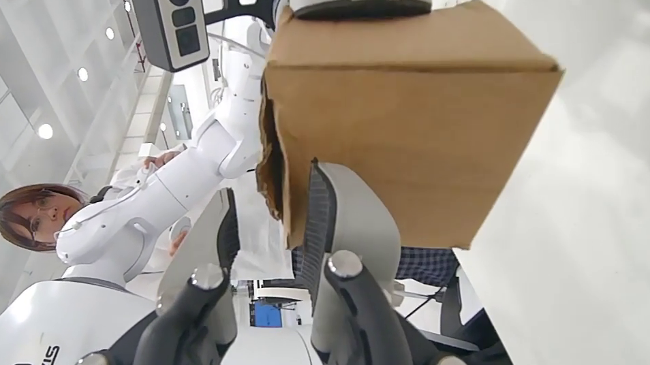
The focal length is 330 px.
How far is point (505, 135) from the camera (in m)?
0.108
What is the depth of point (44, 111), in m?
4.199
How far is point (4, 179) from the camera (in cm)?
374.6
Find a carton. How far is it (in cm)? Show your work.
Position in the image: (407, 120)
Edges: (279, 139), (541, 118)
Apparent size = √((541 − 279)² + (139 − 118)²) = 263 px
Physical size ≈ 8.7 cm
Distance from the camera = focal length × physical size / apparent size = 330 × 8.7 / 263 = 10.9 cm
